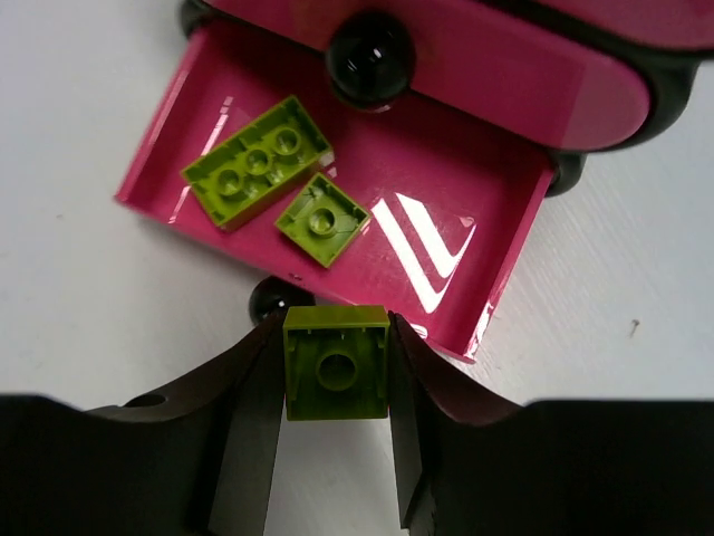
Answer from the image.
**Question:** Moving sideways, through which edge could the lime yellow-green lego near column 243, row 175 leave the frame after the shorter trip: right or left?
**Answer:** Left

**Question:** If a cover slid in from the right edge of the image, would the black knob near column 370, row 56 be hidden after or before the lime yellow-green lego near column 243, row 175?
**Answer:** Before

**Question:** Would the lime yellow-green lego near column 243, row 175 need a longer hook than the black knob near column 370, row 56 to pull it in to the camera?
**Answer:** Yes

